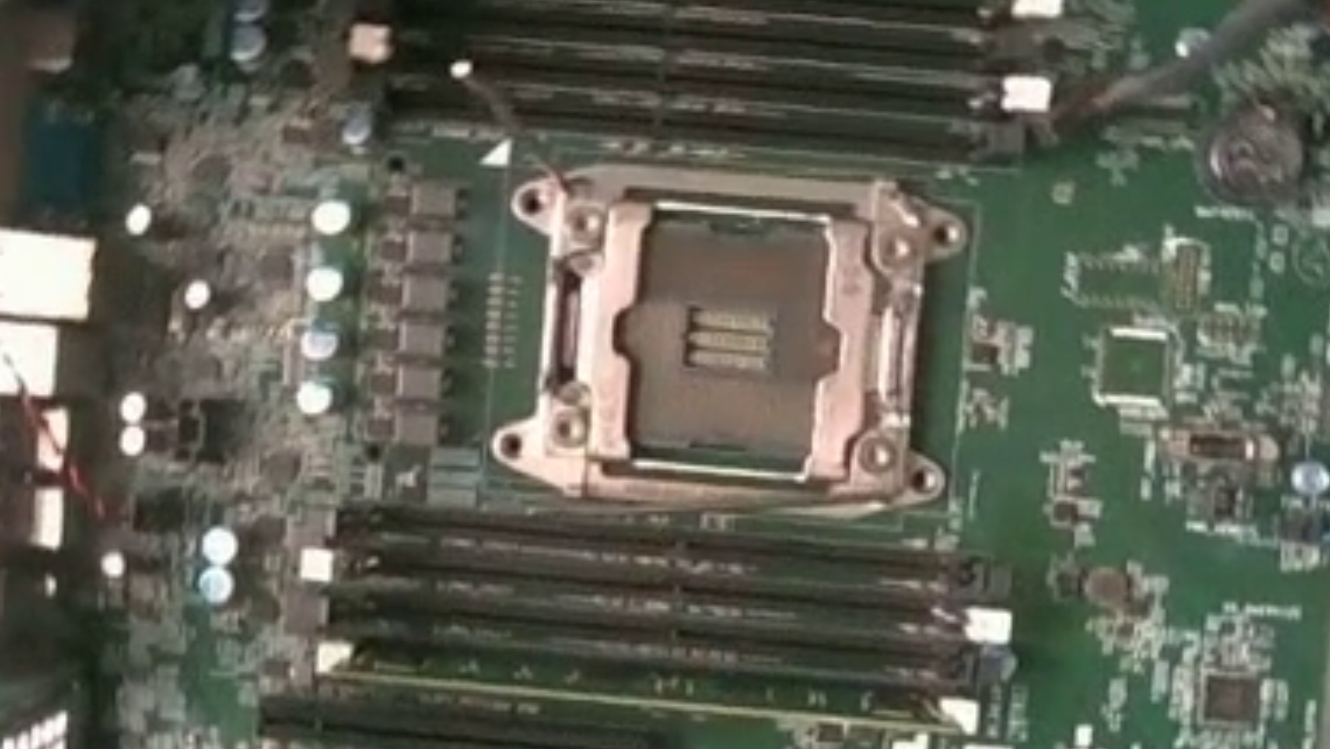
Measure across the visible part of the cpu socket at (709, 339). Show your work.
Real span ≈ 8.3 cm
Opposite edges: (544, 328), (914, 353)
Apparent span = √((914 − 544)² + (353 − 328)²) = 371 px
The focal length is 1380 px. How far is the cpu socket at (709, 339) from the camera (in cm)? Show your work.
Depth = focal length × real span / apparent span = 1380 × 8.3 / 371 = 30.9 cm
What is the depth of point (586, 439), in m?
0.313
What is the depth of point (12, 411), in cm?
30.6
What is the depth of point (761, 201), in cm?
31.3
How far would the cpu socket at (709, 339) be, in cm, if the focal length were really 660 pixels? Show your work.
Depth = focal length × real span / apparent span = 660 × 8.3 / 371 = 14.8 cm
